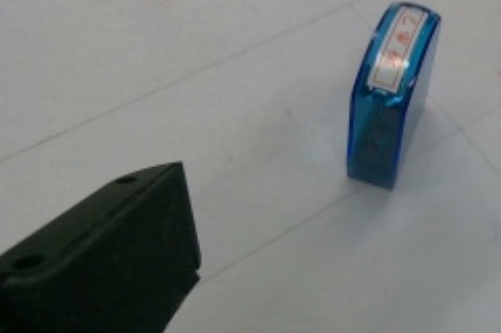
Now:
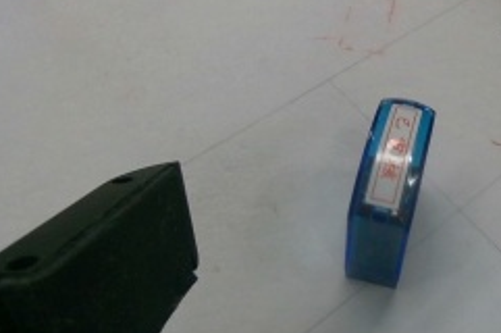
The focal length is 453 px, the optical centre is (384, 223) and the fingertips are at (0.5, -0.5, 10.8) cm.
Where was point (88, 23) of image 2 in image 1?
out of view
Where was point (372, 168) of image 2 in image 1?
[376, 56]
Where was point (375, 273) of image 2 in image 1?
[373, 171]
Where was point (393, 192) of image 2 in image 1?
[394, 77]
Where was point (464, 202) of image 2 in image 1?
[465, 123]
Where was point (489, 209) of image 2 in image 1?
[489, 131]
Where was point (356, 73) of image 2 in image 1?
[376, 1]
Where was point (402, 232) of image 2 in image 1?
[398, 117]
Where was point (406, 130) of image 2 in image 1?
[411, 26]
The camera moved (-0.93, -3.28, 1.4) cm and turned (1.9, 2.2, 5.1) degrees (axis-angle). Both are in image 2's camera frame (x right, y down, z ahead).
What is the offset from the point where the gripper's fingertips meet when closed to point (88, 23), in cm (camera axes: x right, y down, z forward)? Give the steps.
In image 1: out of view, so can't triangulate
Estimated depth ≈ 22.7 cm
Right of the camera ≈ -15.0 cm
Down from the camera ≈ -10.1 cm
Offset = (right, down, depth) - fingertips = (-15.0, -10.1, 22.7) - (0.5, -0.5, 10.8) = (-15.5, -9.6, 11.9) cm
Would closing now pinch that exact spot? no
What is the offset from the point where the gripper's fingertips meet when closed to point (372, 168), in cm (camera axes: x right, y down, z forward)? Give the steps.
In image 1: (376, 56)
Lens distortion: small
Corrected for the turn = (376, 56) rotated by (-1.9, -2.2, -5.1) degrees = (345, 75)
Disparity in y = 75 - 168 = -93 px
Pixels from centre = 75 - 223 = -148 px
Depth = (focal length · move down - pixels from centre · move ahead) / disparity = (453 · (-3.28) - (-148) · 1.4) / (-93) = (-1485.84 - (-207.2)) / (-93) = -1278.64 / (-93) = 13.7 cm
Right of the camera = (x - centre x) · depth / focal length = (372 - 384) · 13.7 / 453 = -0.4 cm
Down from the camera = (y - centre y) · depth / focal length = (168 - 223) · 13.7 / 453 = -1.7 cm
Offset = (right, down, depth) - fingertips = (-0.4, -1.7, 13.7) - (0.5, -0.5, 10.8) = (-0.9, -1.2, 2.9) cm
Would closing now pinch that exact spot? no
